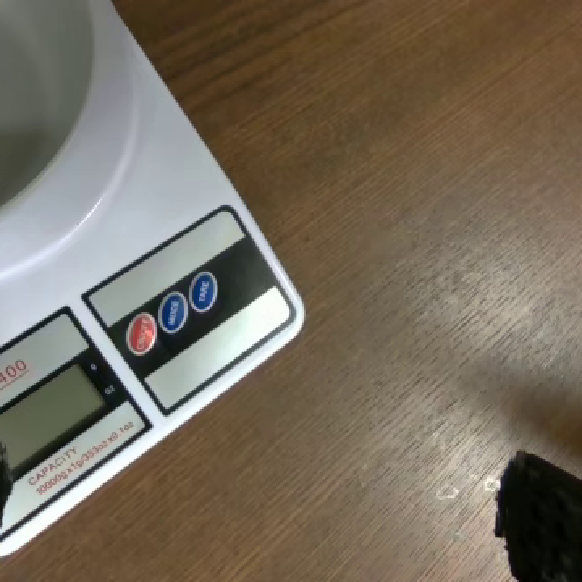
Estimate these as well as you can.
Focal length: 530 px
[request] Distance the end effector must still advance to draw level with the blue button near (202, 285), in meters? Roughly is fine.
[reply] 0.12
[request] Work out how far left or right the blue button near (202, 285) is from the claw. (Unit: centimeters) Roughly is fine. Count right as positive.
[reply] -2
